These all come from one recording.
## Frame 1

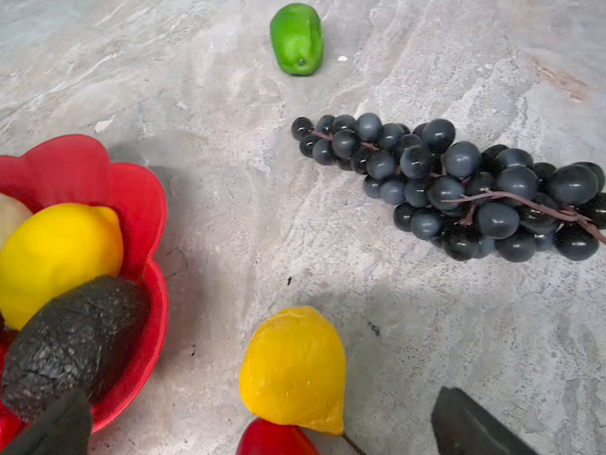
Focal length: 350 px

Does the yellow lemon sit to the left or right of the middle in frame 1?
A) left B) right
A)
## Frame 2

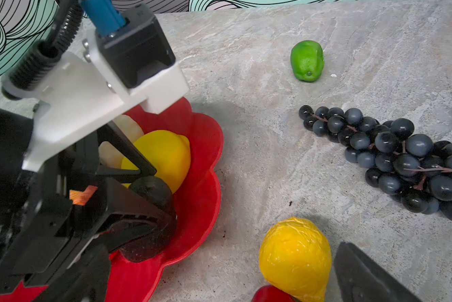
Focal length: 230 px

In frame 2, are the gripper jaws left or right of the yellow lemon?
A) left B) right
A)
